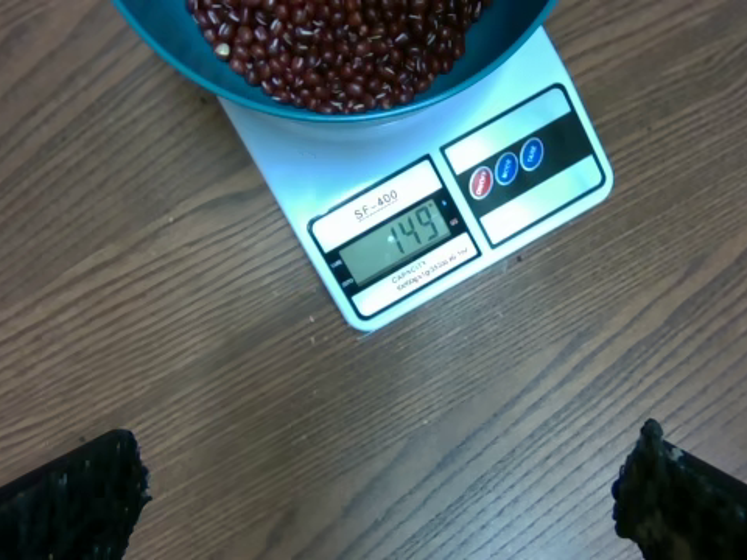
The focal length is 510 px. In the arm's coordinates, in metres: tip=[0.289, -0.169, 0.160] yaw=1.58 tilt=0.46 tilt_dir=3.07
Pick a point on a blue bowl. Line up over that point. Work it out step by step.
Blue bowl: pixel (181, 33)
Going straight down, the gripper lands at: (376, 349)
Offset right in the image ≈ -0.077 m
Offset up in the image ≈ 0.128 m
Image right, in the arm's axes = (cos(yaw), sin(yaw)) = (cos(1.58), sin(1.58)) = (-0.009, 1.000)
Image up, in the arm's axes = (-sin(yaw), cos(yaw)) = (-1.000, -0.009)
Move = offset right × image right + offset up × image up = -0.077 × (-0.009, 1.000) + 0.128 × (-1.000, -0.009) = (-0.127, -0.078) m
Target = tip + move = (0.289, -0.169) + (-0.127, -0.078) = (0.162, -0.247) m
Distance to move = √((-0.127)² + (-0.078)²) = 0.149 m
Already lined up (within 0.02 m)? 0.149 ≥ 0.02, so no
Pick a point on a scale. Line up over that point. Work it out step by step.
Scale: pixel (416, 195)
Going straight down, the gripper lands at: (376, 349)
Offset right in the image ≈ 0.018 m
Offset up in the image ≈ 0.076 m
Image right, in the arm's axes = (cos(yaw), sin(yaw)) = (cos(1.58), sin(1.58)) = (-0.009, 1.000)
Image up, in the arm's axes = (-sin(yaw), cos(yaw)) = (-1.000, -0.009)
Move = offset right × image right + offset up × image up = 0.018 × (-0.009, 1.000) + 0.076 × (-1.000, -0.009) = (-0.076, 0.017) m
Target = tip + move = (0.289, -0.169) + (-0.076, 0.017) = (0.213, -0.152) m
Distance to move = √((-0.076)² + 0.017²) = 0.078 m
Already lined up (within 0.02 m)? 0.078 ≥ 0.02, so no
